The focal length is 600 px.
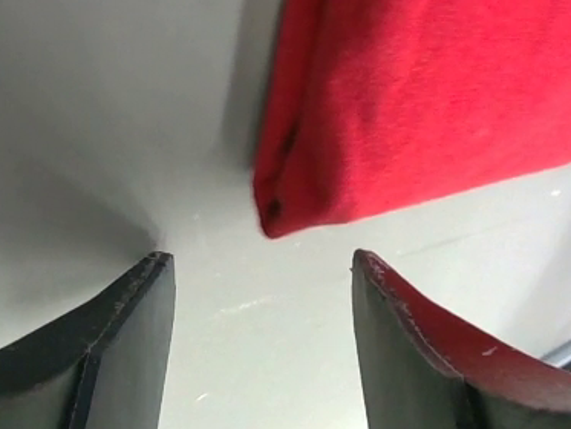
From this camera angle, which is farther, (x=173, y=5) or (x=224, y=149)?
(x=224, y=149)

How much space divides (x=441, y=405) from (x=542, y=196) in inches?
9.40

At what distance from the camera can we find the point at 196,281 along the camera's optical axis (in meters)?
0.17

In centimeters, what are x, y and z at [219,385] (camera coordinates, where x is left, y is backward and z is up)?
(2.3, -21.0, -5.9)

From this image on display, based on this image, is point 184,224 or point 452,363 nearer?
point 452,363

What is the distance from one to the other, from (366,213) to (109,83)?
85mm

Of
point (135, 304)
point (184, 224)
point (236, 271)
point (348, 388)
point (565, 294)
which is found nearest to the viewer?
point (135, 304)

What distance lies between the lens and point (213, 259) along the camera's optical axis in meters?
0.17

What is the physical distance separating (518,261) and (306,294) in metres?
0.16

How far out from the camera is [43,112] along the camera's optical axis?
0.11 m

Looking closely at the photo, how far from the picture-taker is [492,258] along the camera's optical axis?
29.9 cm

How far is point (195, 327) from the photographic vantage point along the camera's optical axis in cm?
18.1

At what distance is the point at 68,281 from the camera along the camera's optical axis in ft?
0.45

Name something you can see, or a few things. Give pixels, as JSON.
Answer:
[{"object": "red cloth", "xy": [493, 3]}]

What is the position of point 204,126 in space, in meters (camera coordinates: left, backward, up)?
(0.019, -0.135, 0.020)

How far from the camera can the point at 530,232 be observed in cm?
30.8

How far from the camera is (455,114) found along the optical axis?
0.534ft

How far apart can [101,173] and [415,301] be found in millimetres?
69
